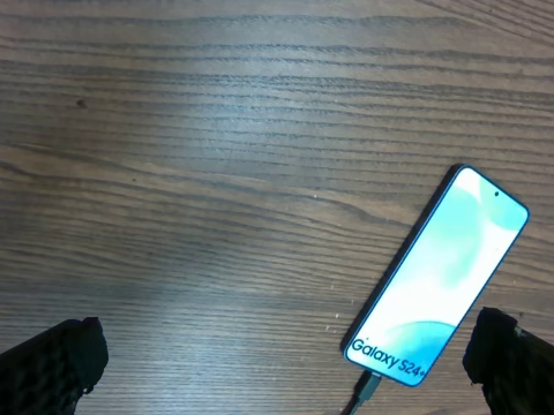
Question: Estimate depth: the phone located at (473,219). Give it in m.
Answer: The depth is 0.256m.

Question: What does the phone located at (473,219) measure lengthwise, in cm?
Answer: Best guess, 15.5cm.

